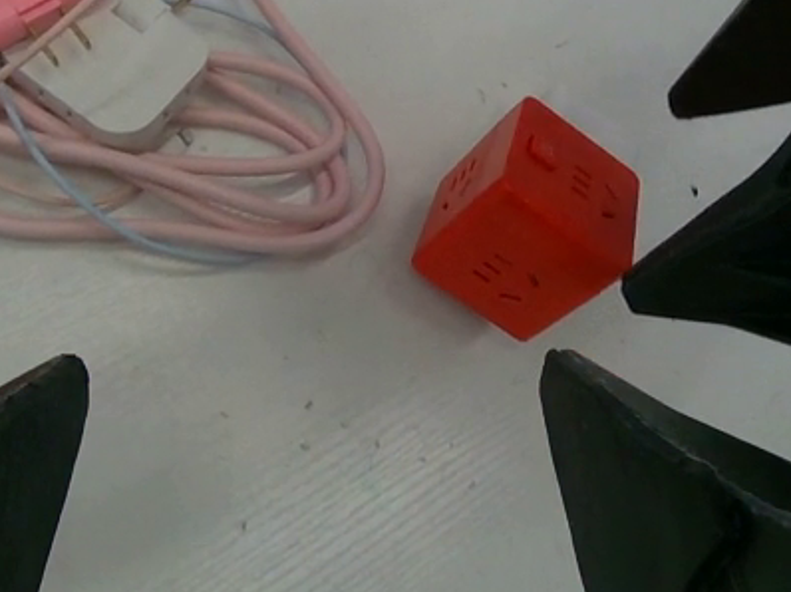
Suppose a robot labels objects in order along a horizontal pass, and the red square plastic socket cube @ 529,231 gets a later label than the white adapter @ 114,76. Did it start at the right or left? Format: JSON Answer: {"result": "left"}
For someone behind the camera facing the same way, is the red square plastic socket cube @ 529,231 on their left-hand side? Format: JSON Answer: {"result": "no"}
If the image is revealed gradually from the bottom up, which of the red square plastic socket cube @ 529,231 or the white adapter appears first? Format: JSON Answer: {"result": "the red square plastic socket cube"}
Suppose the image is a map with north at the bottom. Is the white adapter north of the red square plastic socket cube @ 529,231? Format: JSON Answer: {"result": "no"}
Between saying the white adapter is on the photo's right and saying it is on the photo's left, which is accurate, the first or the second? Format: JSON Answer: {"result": "the second"}
